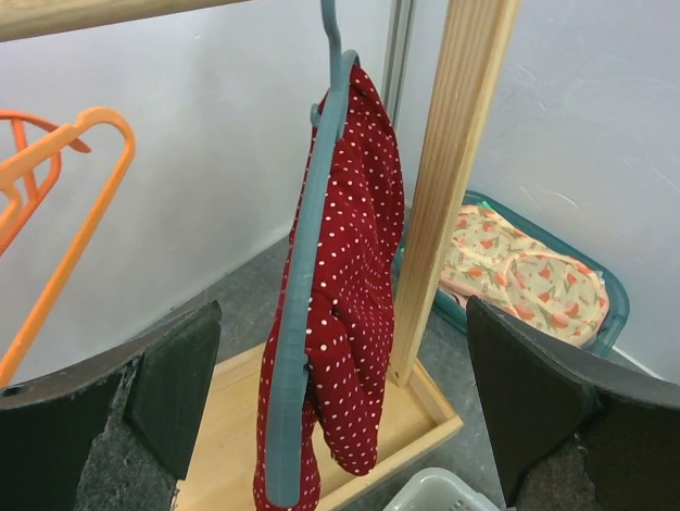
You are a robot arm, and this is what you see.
(1) Is the gap between the camera and point (35, 44) smaller than 300 mm? Write 1 for yes and 0 for no.
Solution: 0
(2) Point (488, 52) is how far from point (565, 172), in millimeters?
Solution: 469 mm.
(3) which one closer to camera, point (565, 172) or point (32, 64)?
Solution: Point (32, 64).
(4) How far does point (16, 113) lie from the point of view of this shot, in millimeters?
Solution: 410 mm.
(5) how far away is point (242, 290) from point (32, 64)
Use millimeters.
Solution: 437 mm.
(6) What's the z-distance of point (242, 290) from the camera, in millimeters?
Solution: 743 mm.
